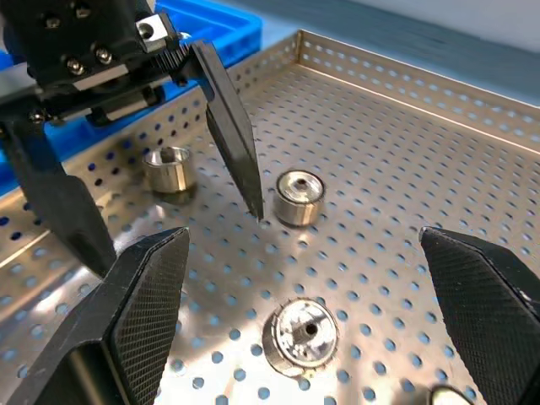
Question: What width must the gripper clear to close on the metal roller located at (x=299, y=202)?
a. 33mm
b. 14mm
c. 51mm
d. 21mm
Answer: a

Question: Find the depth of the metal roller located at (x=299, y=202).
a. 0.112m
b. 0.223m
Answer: b

